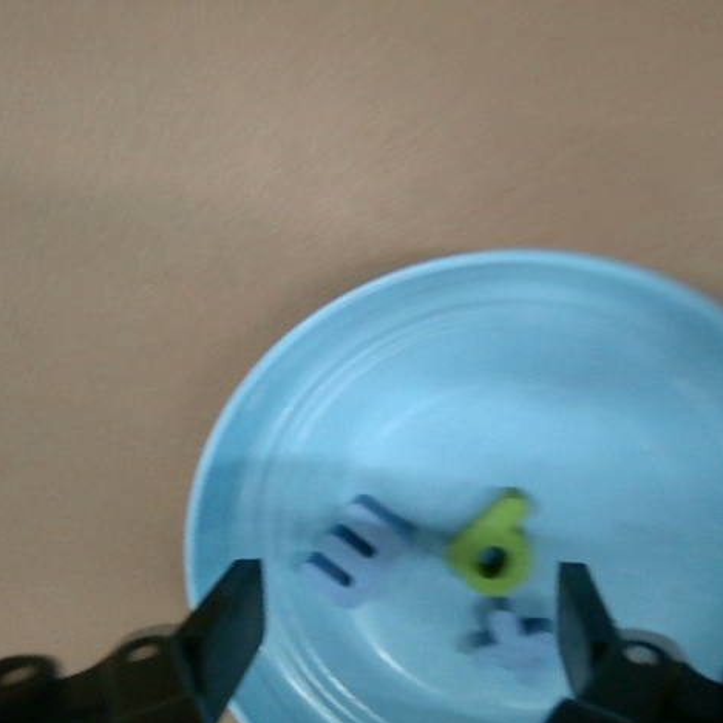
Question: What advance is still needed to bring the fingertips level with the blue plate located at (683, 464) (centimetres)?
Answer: 2.4 cm

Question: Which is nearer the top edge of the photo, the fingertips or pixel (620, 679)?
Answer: the fingertips

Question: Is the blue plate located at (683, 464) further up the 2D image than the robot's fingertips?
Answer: yes

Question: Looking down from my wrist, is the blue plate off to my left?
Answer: no

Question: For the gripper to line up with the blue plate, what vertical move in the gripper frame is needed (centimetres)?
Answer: 3.3 cm up

